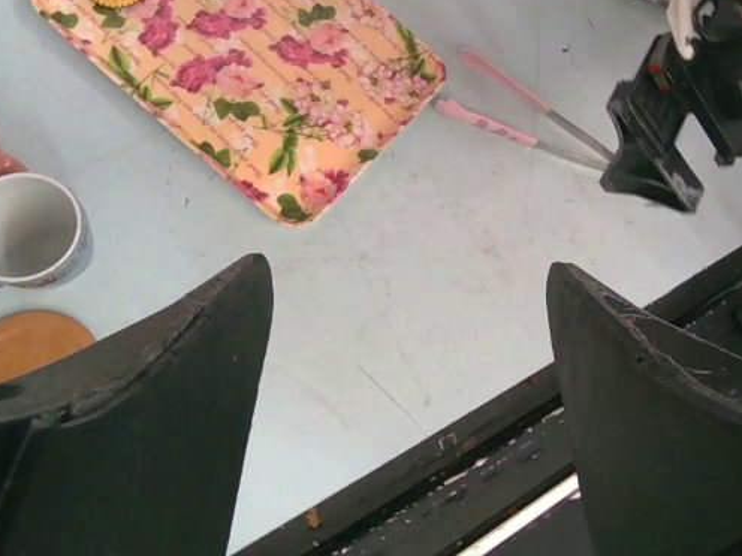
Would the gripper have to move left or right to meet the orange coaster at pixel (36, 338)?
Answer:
Left.
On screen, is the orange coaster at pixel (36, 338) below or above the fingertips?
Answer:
Below.
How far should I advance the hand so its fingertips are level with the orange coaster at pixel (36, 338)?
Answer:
126 millimeters.
